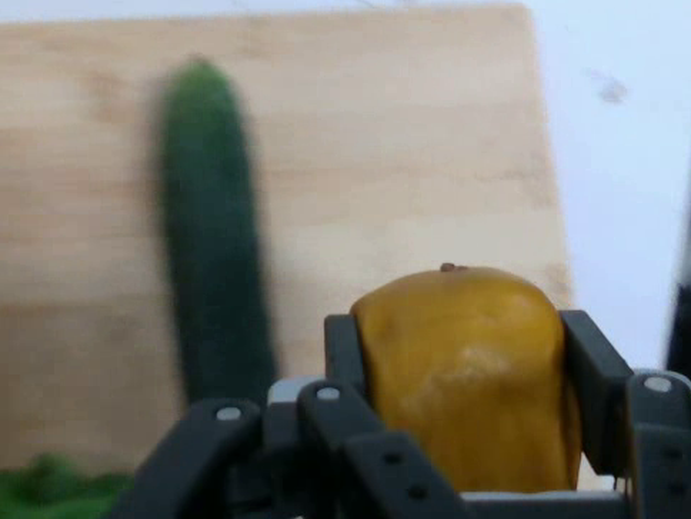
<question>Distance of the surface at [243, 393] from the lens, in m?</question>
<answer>0.314</answer>
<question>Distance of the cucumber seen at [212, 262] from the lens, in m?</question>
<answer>0.315</answer>
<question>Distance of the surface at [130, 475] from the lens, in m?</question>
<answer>0.339</answer>
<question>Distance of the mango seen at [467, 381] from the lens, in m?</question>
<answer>0.174</answer>
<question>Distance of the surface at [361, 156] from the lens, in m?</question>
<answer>0.371</answer>
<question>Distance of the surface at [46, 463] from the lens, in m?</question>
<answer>0.299</answer>
